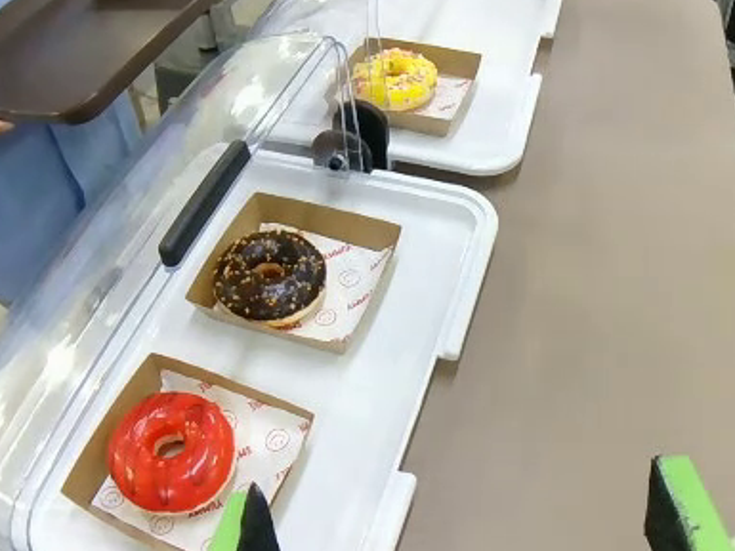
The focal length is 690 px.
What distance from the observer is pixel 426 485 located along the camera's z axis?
46.7 centimetres

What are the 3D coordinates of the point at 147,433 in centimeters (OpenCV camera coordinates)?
(-15.2, 10.8, 45.3)

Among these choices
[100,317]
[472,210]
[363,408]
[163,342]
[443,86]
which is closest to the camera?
[100,317]

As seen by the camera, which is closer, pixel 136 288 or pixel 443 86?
pixel 136 288

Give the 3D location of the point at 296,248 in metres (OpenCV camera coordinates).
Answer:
(-0.058, -0.022, 0.565)

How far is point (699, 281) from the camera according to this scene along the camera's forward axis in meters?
0.571

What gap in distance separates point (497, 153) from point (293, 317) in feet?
0.862

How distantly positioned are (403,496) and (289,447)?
93mm

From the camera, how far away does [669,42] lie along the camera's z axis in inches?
32.52

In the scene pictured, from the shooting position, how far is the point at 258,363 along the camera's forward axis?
0.529 metres

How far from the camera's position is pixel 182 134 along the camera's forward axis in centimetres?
42.8

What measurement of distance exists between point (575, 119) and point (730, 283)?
25.4 centimetres

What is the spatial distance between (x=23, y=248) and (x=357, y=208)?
373mm

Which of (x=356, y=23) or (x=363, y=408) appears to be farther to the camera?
(x=356, y=23)

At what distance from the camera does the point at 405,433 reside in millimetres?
469

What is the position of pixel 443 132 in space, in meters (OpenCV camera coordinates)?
(0.076, -0.144, 0.682)

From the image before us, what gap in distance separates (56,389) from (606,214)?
1.654ft

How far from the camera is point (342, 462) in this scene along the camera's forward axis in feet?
1.546

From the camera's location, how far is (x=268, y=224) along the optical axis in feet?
2.011

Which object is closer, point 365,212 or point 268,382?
point 268,382

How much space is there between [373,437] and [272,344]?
0.378 feet

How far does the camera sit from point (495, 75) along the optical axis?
2.498 ft

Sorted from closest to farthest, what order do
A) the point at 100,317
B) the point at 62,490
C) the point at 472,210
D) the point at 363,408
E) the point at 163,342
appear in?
the point at 100,317
the point at 62,490
the point at 363,408
the point at 163,342
the point at 472,210
